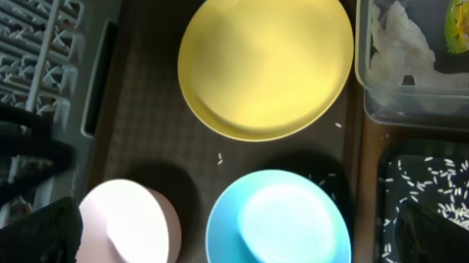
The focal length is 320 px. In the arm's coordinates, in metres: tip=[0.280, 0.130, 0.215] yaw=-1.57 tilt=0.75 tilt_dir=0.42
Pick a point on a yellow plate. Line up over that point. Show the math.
Yellow plate: pixel (266, 56)
Spot straight below the gripper: (318, 203)
Gap right in the picture: about -0.047 m
Gap up in the picture: about 0.151 m
Picture right, in the arm's axes = (cos(yaw), sin(yaw)) = (cos(-1.57), sin(-1.57)) = (0.001, -1.000)
Picture up, in the arm's axes = (-sin(yaw), cos(yaw)) = (1.000, 0.001)
Move = gap right * picture right + gap up * picture up = -0.047 * (0.001, -1.000) + 0.151 * (1.000, 0.001) = (0.151, 0.047) m
New position = tip + move = (0.280, 0.130) + (0.151, 0.047) = (0.431, 0.177) m
Distance to move = sqrt(0.151^2 + 0.047^2) = 0.158 m
Lined up before moving (within 0.02 m)? 0.158 >= 0.02, so no
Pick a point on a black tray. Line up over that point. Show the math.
Black tray: pixel (412, 150)
Spot straight below the gripper: (318, 203)
Gap right in the picture: about 0.080 m
Gap up in the picture: about 0.044 m
Picture right, in the arm's axes = (cos(yaw), sin(yaw)) = (cos(-1.57), sin(-1.57)) = (0.001, -1.000)
Picture up, in the arm's axes = (-sin(yaw), cos(yaw)) = (1.000, 0.001)
Move = gap right * picture right + gap up * picture up = 0.080 * (0.001, -1.000) + 0.044 * (1.000, 0.001) = (0.044, -0.080) m
New position = tip + move = (0.280, 0.130) + (0.044, -0.080) = (0.324, 0.050) m
Distance to move = sqrt(0.044^2 + (-0.080)^2) = 0.091 m
Lined up before moving (within 0.02 m)? 0.091 >= 0.02, so no
